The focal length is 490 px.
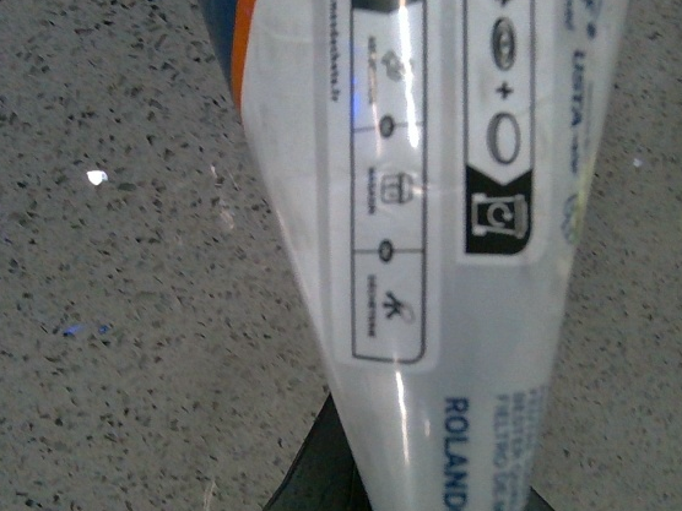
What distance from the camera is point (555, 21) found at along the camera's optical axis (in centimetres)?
5.1

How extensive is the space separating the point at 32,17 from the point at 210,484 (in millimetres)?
140

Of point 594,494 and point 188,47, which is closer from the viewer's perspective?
point 188,47

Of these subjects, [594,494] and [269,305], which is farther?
[594,494]

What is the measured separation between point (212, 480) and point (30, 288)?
78 millimetres

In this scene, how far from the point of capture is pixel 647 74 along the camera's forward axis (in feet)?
0.64

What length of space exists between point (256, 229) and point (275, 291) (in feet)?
0.06

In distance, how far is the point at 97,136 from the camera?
0.13 m

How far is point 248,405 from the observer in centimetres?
15.0

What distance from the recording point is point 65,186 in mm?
129

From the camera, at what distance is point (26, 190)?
0.13m

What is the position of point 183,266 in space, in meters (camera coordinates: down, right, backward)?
(0.003, -0.046, -0.140)

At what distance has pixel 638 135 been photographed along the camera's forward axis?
19.4cm

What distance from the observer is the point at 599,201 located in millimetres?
189

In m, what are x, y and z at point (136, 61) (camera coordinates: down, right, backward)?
(-0.053, -0.056, -0.134)

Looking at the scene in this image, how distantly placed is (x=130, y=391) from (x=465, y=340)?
0.12m

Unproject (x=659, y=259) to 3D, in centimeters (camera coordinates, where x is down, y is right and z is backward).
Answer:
(0.2, 13.0, -19.9)

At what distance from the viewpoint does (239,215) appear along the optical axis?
144 mm

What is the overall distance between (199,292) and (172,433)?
43mm
